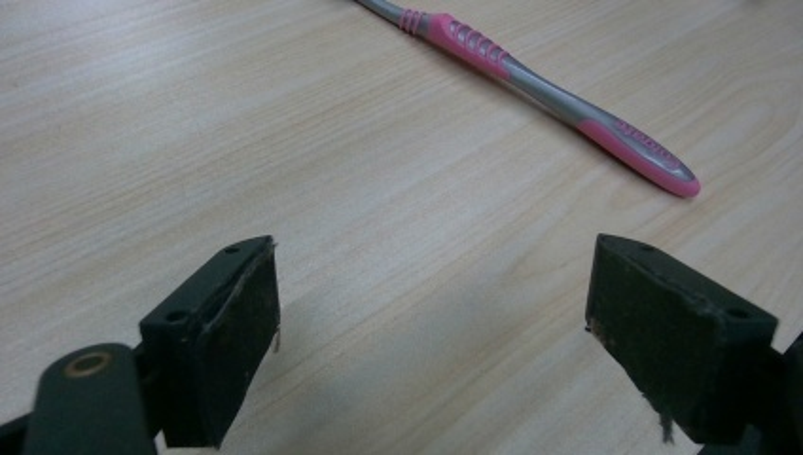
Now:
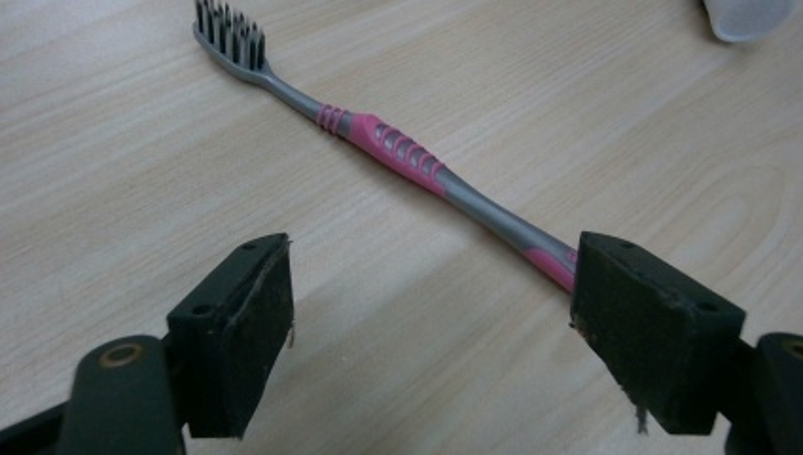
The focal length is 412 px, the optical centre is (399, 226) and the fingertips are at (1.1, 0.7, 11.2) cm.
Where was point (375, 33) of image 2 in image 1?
out of view
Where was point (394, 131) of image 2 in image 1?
[466, 27]
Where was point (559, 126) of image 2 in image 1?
[602, 40]
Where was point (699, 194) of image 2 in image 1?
[727, 96]
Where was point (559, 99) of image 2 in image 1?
[601, 21]
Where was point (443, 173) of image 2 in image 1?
[508, 60]
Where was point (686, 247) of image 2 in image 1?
[718, 134]
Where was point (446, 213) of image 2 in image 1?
[506, 98]
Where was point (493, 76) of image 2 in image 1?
[542, 3]
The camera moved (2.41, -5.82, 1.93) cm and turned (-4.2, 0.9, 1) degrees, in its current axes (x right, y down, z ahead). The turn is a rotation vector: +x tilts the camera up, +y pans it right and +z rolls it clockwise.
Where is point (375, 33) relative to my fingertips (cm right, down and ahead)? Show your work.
Same point in image 1: out of view, so can't triangulate
Depth by eye: about 16.1 cm
Right of the camera = (x - centre x) * depth / focal length = (375 - 399) * 16.1 / 412 = -0.9 cm
Down from the camera = (y - centre y) * depth / focal length = (33 - 226) * 16.1 / 412 = -7.5 cm
From the fingertips = (right, down, depth) - fingertips = (-0.9, -7.5, 16.1) - (1.1, 0.7, 11.2) = (-2.0, -8.2, 4.9) cm
Between the fingers? no
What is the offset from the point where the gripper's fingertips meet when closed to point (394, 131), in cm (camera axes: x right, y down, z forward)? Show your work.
Same point in image 1: (466, 27)
Lens distortion: small
Corrected for the turn = (466, 27) rotated by (4.2, -0.9, -1) degrees = (458, -12)
Shift in y = -12 - 131 = -143 px
Pixels from centre = -12 - 226 = -238 px
Depth = (focal length * move down - pixels from centre * move ahead) / shift = (412 * (-5.82) - (-238) * 1.93) / (-143) = (-2397.84 - (-459.34)) / (-143) = -1938.5 / (-143) = 13.6 cm
Right of the camera = (x - centre x) * depth / focal length = (394 - 399) * 13.6 / 412 = -0.2 cm
Down from the camera = (y - centre y) * depth / focal length = (131 - 226) * 13.6 / 412 = -3.1 cm
From the fingertips = (right, down, depth) - fingertips = (-0.2, -3.1, 13.6) - (1.1, 0.7, 11.2) = (-1.3, -3.8, 2.4) cm
Between the fingers? no
